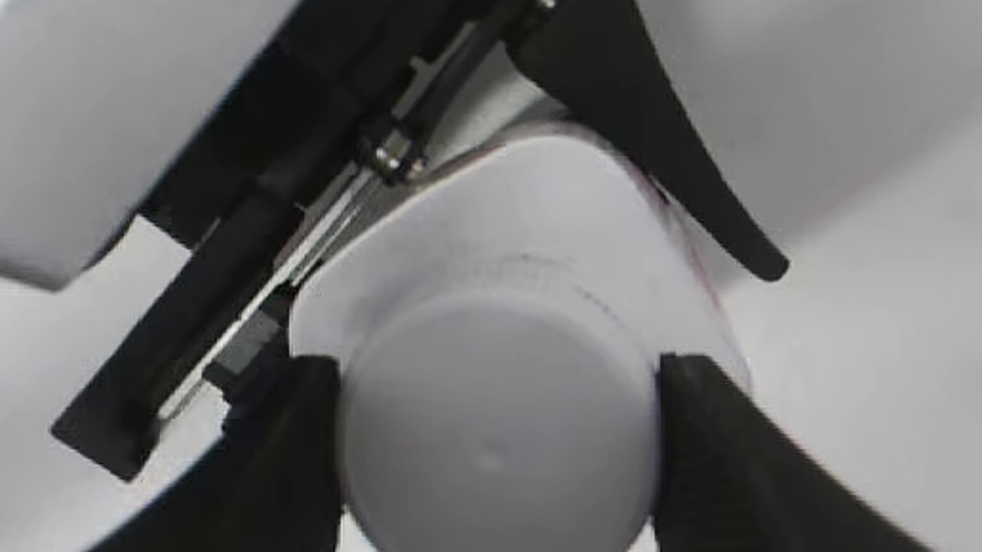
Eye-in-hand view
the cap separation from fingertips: 0.017 meters
